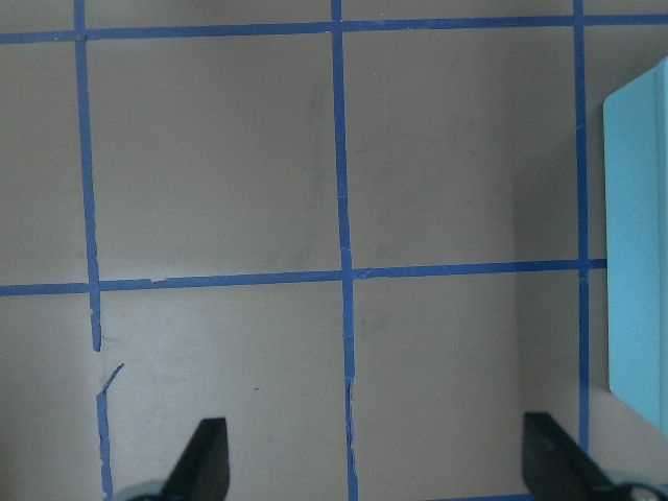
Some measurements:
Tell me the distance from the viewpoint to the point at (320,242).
Approx. 47.7 centimeters
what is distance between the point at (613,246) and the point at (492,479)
Approx. 26.4 centimeters
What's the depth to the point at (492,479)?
Approx. 49.7 centimeters
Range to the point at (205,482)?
Approx. 12.1 centimeters
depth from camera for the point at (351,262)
Approx. 47.9 centimeters
